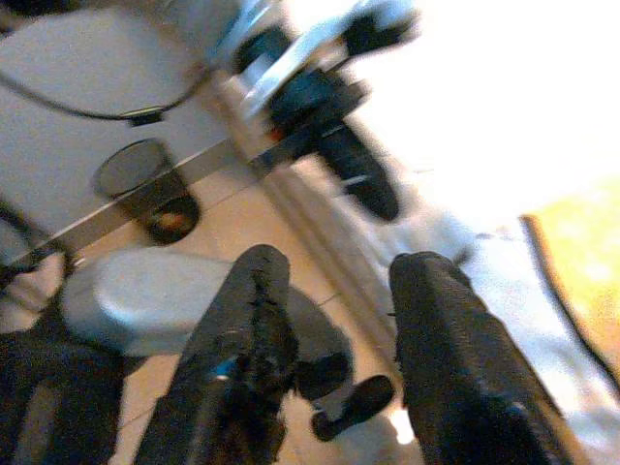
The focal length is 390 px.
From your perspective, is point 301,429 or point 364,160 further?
point 301,429

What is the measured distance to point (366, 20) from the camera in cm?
19.2

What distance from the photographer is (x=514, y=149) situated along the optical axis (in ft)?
1.026

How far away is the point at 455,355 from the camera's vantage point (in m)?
0.063

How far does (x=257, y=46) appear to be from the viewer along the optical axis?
21.9cm

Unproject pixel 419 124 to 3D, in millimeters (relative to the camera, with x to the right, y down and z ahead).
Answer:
(108, -103, 379)

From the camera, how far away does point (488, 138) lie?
0.331m

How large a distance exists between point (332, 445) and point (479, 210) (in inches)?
25.86

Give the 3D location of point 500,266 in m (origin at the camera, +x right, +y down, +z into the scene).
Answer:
(0.141, 0.027, 0.287)

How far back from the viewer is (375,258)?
0.408 metres

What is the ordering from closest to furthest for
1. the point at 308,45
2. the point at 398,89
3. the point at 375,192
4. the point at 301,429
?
the point at 308,45 < the point at 375,192 < the point at 398,89 < the point at 301,429

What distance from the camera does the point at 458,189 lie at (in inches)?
12.91

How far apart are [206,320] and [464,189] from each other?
0.299 m

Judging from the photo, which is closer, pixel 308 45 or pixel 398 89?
pixel 308 45

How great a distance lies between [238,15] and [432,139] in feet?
0.716

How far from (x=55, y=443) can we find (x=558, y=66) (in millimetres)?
473

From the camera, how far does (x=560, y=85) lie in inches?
12.96
